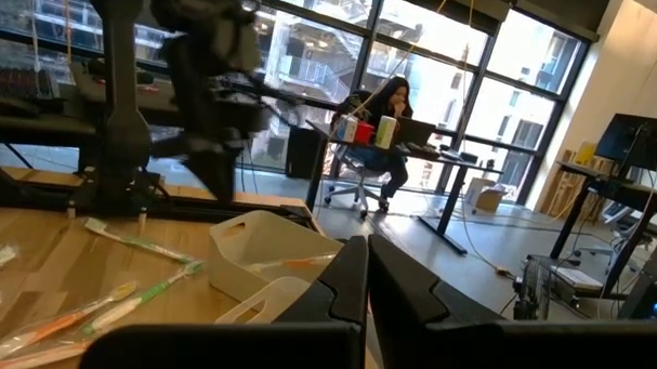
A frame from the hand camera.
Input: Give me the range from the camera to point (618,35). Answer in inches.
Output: 161.6in
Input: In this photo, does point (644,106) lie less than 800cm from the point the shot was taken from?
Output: Yes
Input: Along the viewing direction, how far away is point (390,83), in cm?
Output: 271.9cm
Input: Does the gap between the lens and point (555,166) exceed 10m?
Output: No
